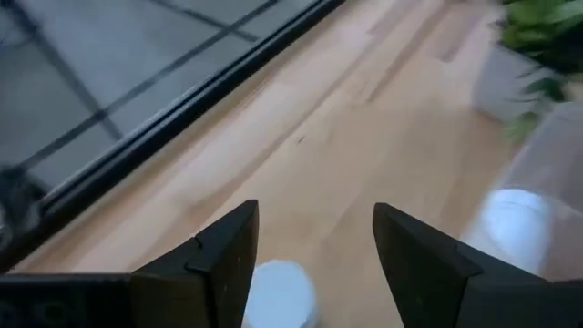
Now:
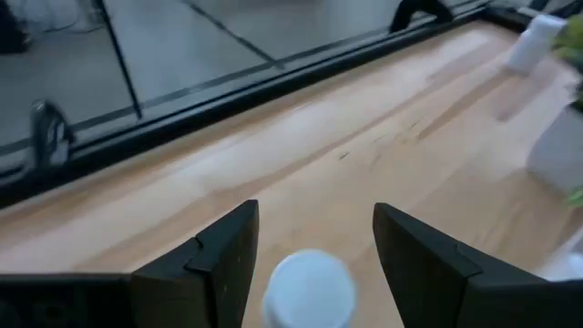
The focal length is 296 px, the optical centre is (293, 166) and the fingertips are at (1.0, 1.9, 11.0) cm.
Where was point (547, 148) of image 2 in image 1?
[486, 83]
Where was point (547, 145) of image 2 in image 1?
[486, 81]
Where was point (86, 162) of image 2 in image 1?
[61, 216]
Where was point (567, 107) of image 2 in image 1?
[496, 44]
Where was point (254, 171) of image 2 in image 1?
[223, 176]
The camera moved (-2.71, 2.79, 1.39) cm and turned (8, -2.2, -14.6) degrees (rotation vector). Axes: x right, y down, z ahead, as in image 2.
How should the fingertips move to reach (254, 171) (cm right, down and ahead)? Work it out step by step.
Same point in image 1: (223, 176)
Lens distortion: small
Without the rotation = (223, 176) rotated by (-8, 2.2, 14.6) degrees = (229, 200)
Disparity in y = 200 - 171 = 29 px
Pixels from centre = 200 - 166 = 34 px
Depth = (focal length · move down - pixels from centre · move ahead) / disparity = (296 · 2.79 - 34 · 1.39) / 29 = (825.84 - 47.26) / 29 = 778.58 / 29 = 26.8 cm
Right of the camera = (x - centre x) · depth / focal length = (254 - 293) · 26.8 / 296 = -3.5 cm
Down from the camera = (y - centre y) · depth / focal length = (171 - 166) · 26.8 / 296 = 0.5 cm
From the fingertips = (right, down, depth) - fingertips = (-3.5, 0.5, 26.8) - (1.0, 1.9, 11.0) = (-4.5, -1.4, 15.8) cm
Would closing now pinch that exact spot? no
